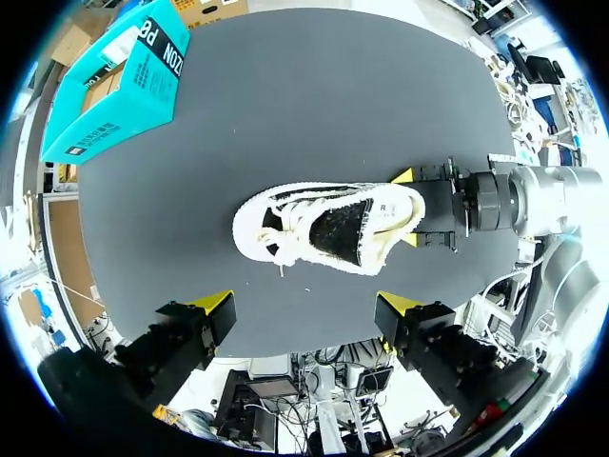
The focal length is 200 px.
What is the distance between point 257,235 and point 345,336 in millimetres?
246

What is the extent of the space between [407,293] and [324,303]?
0.156 m

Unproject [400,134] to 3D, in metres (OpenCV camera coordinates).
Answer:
(0.155, -0.147, 0.283)

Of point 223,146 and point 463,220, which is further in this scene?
point 223,146

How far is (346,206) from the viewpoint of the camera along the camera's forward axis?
195 millimetres

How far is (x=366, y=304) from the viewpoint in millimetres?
313

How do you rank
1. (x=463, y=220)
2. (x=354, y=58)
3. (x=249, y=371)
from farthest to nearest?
(x=249, y=371) > (x=354, y=58) > (x=463, y=220)

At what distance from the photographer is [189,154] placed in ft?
0.867

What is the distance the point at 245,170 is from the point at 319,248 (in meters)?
0.163

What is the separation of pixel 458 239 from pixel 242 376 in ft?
5.093

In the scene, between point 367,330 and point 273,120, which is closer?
point 273,120

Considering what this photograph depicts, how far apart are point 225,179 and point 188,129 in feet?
0.373

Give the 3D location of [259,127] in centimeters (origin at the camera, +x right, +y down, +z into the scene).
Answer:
(-7.0, -14.3, 26.8)

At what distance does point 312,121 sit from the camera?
0.893 ft

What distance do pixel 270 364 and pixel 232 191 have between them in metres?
1.053

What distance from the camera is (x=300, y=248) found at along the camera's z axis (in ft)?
0.682

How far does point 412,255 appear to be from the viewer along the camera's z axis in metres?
0.309

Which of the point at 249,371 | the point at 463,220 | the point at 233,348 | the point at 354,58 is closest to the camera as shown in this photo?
the point at 463,220

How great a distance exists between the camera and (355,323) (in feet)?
1.039

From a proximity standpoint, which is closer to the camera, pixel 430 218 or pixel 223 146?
pixel 223 146

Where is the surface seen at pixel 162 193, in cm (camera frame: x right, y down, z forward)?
(-23.8, -4.9, 26.8)

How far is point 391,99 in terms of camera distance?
275 mm

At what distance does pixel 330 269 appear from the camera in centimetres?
30.1
